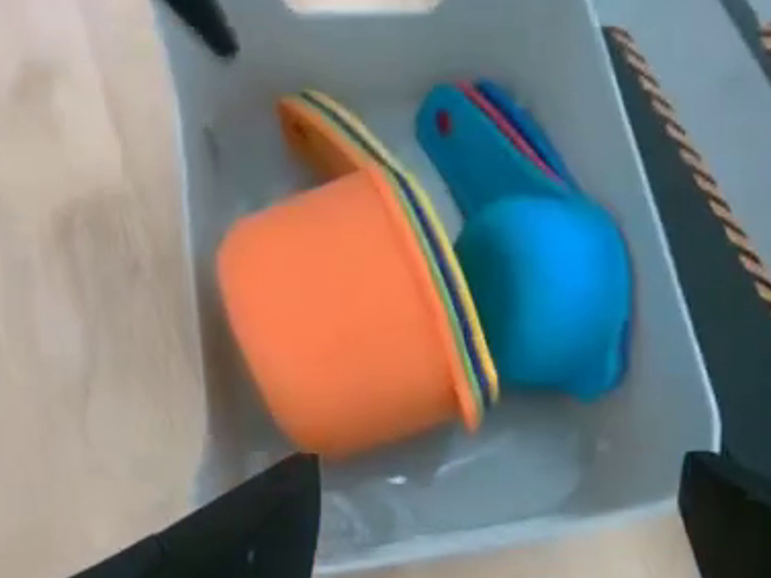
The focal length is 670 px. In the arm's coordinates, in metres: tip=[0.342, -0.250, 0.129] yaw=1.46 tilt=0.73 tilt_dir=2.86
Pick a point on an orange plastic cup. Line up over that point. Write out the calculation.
Orange plastic cup: pixel (330, 291)
Going straight down, the gripper lands at: (405, 551)
Offset right in the picture ≈ -0.030 m
Offset up in the picture ≈ 0.062 m
Picture right, in the arm's axes = (cos(yaw), sin(yaw)) = (cos(1.46), sin(1.46)) = (0.111, 0.994)
Picture up, in the arm's axes = (-sin(yaw), cos(yaw)) = (-0.994, 0.111)
Move = offset right × picture right + offset up × picture up = -0.030 × (0.111, 0.994) + 0.062 × (-0.994, 0.111) = (-0.065, -0.023) m
Target = tip + move = (0.342, -0.250) + (-0.065, -0.023) = (0.277, -0.273) m
Length of the move = √((-0.065)² + (-0.023)²) = 0.069 m
Already lined up (within 0.02 m)? 0.069 ≥ 0.02, so no
